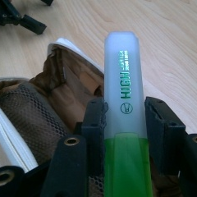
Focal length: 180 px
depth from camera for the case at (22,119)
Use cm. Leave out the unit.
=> 19.4
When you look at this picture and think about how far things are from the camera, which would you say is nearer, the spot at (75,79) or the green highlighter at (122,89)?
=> green highlighter at (122,89)
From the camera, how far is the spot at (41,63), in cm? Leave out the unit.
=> 31.2
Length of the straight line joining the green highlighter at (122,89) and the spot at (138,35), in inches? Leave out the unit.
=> 10.3
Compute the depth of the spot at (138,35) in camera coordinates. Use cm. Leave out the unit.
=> 32.0
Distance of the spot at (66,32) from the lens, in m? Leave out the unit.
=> 0.341
